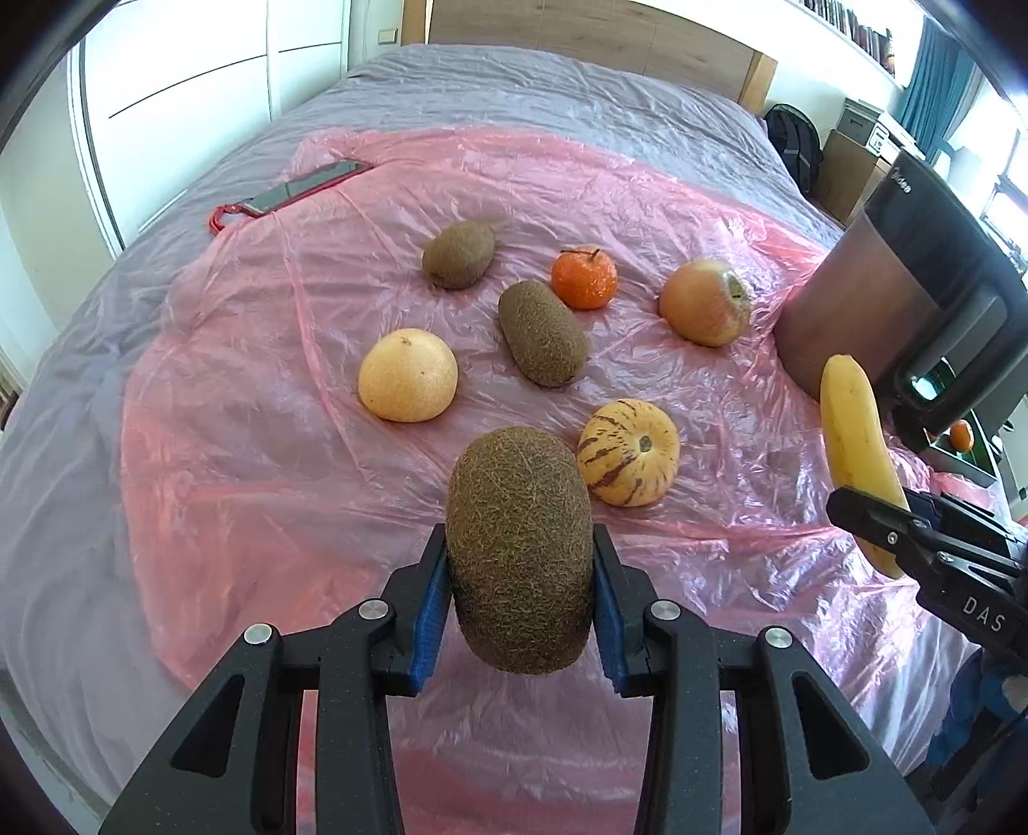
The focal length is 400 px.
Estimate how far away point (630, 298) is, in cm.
28.4
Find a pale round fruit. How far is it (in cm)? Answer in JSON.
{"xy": [407, 385], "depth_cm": 18.6}
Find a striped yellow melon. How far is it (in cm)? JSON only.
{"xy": [629, 453], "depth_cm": 17.9}
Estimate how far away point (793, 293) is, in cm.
30.5
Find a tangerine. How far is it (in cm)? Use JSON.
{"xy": [584, 279], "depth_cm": 25.1}
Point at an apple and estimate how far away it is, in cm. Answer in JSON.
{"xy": [706, 311], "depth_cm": 24.9}
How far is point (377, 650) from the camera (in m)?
0.067
